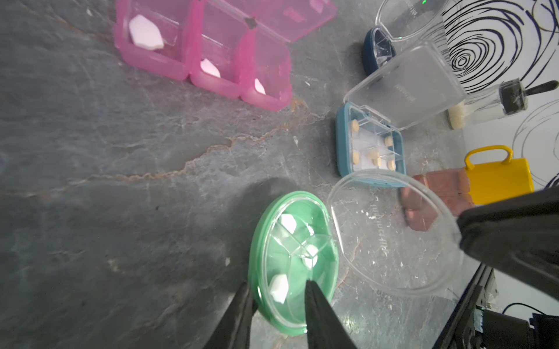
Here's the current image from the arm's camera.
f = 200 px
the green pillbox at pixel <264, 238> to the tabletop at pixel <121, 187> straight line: 69 millimeters
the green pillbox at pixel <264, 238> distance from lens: 103 millimeters
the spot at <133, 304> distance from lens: 82 millimeters
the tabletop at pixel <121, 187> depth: 85 millimeters
